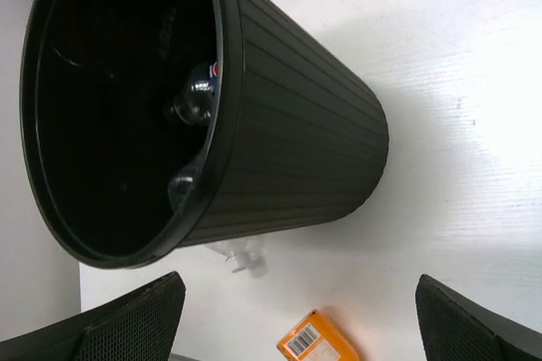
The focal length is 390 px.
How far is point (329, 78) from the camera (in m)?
0.297
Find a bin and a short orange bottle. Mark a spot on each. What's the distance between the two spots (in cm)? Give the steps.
Bin: at (289, 151), depth ≈ 26.1 cm
Short orange bottle: at (316, 349), depth ≈ 41.6 cm
Difference across the image ≈ 17.8 cm
Depth difference = 41.6 - 26.1 = 15.5 cm
Distance = sqrt(difference across the image^2 + depth difference^2) = sqrt(17.8^2 + 15.5^2) = 23.6 cm
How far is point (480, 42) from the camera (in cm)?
36.9
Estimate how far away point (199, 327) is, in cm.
61.2
